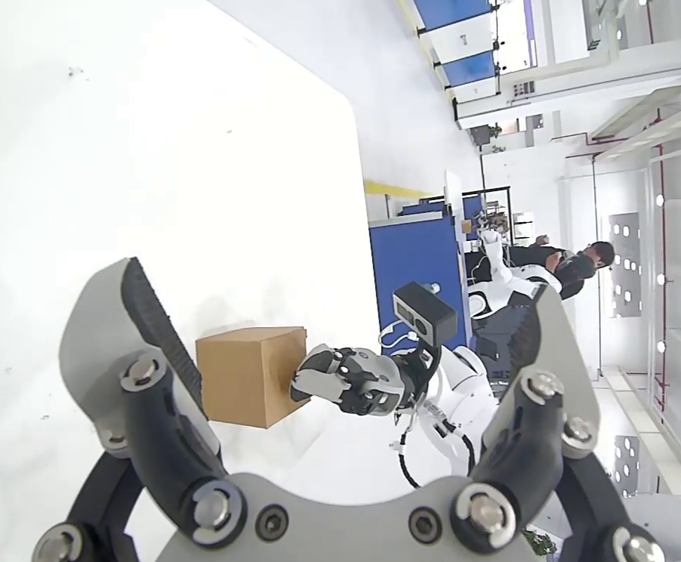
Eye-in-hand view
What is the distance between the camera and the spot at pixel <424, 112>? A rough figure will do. 483 cm
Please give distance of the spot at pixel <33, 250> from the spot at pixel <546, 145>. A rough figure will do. 764 cm
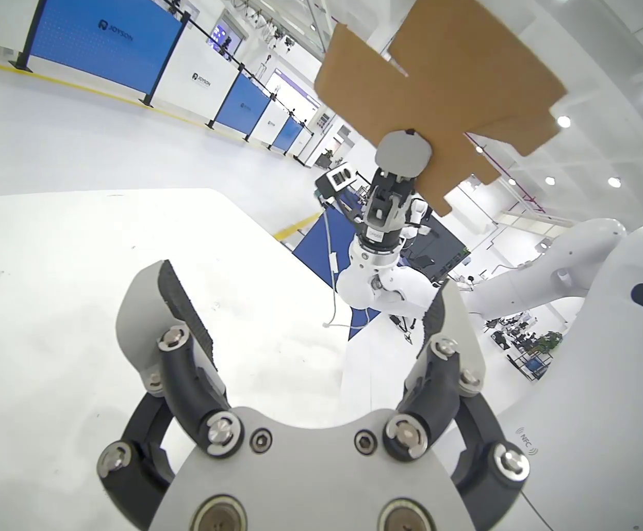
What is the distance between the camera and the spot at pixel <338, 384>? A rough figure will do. 48 cm
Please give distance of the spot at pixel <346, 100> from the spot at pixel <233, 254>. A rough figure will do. 41 cm
